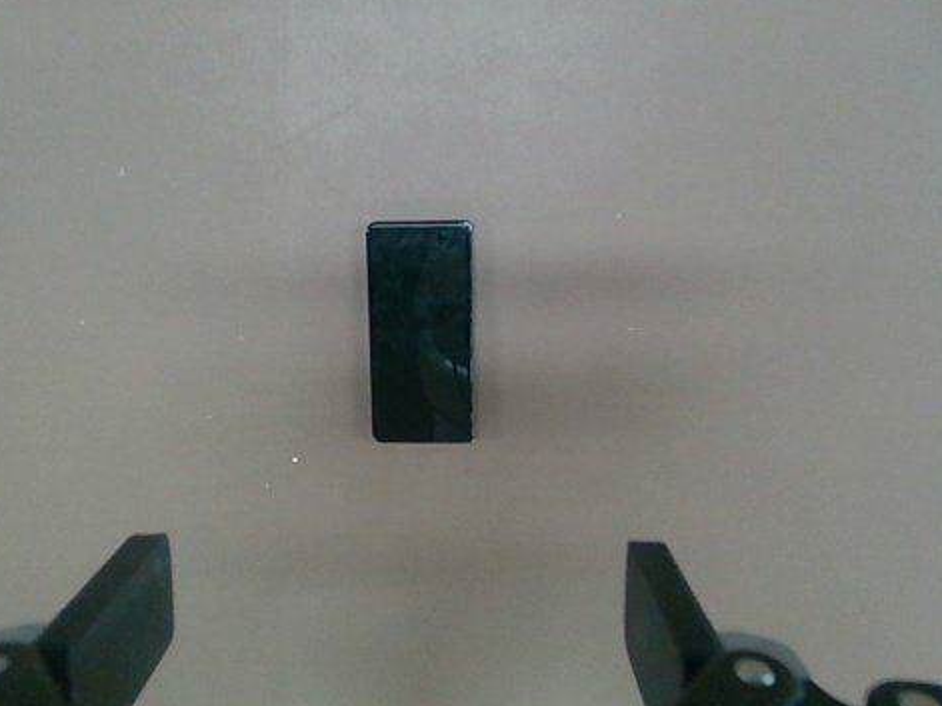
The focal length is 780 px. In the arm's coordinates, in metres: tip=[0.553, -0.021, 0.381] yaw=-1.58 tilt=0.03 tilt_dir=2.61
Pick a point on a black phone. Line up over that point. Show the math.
Black phone: pixel (419, 259)
Spot straight below the gripper: (443, 287)
Error right in the image ≈ -0.016 m
Error up in the image ≈ 0.020 m
Image right, in the arm's axes = (cos(yaw), sin(yaw)) = (cos(-1.58), sin(-1.58)) = (-0.009, -1.000)
Image up, in the arm's axes = (-sin(yaw), cos(yaw)) = (1.000, -0.009)
Move = error right × image right + error up × image up = -0.016 × (-0.009, -1.000) + 0.020 × (1.000, -0.009) = (0.020, 0.016) m
Goal = tip + move = (0.553, -0.021) + (0.020, 0.016) = (0.573, -0.005) m
Length of the move = √(0.020² + 0.016²) = 0.026 m
Already lined up (within 0.02 m)? 0.026 ≥ 0.02, so no
